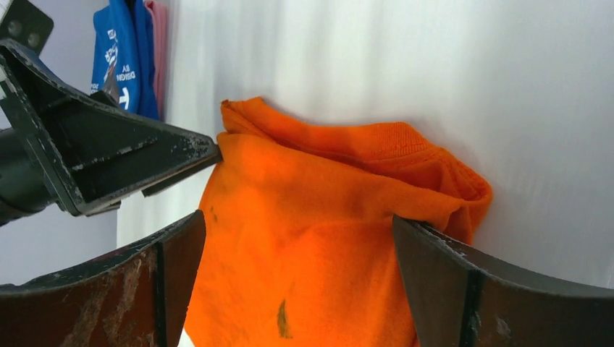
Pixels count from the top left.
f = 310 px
If I'm looking through this camera, how far away is the spot at pixel x=326, y=66? A rough figure will do. Answer in a sentence.
The camera is separated from the spot at pixel x=326, y=66 by 19 centimeters.
Which has the lower depth value, the spot at pixel x=458, y=291 or the spot at pixel x=318, y=102? Answer in a sentence.
Of the spot at pixel x=458, y=291 and the spot at pixel x=318, y=102, the lower depth value goes to the spot at pixel x=458, y=291.
what is distance of the spot at pixel x=578, y=236 to the camera
A rough figure will do. Answer in a sentence.
The spot at pixel x=578, y=236 has a depth from the camera of 11 centimeters.
Range to the spot at pixel x=89, y=103? A rough figure will do. Answer in a sentence.
Looking through the camera, the spot at pixel x=89, y=103 is about 18 centimeters away.
Distance of the spot at pixel x=357, y=53 from the lens? A rough figure will do. Answer in a sentence.
The spot at pixel x=357, y=53 appears at a camera distance of 18 centimeters.
distance camera the spot at pixel x=485, y=34
A rough figure will do. Answer in a sentence.
From the look of it, the spot at pixel x=485, y=34 is 13 centimeters from the camera.
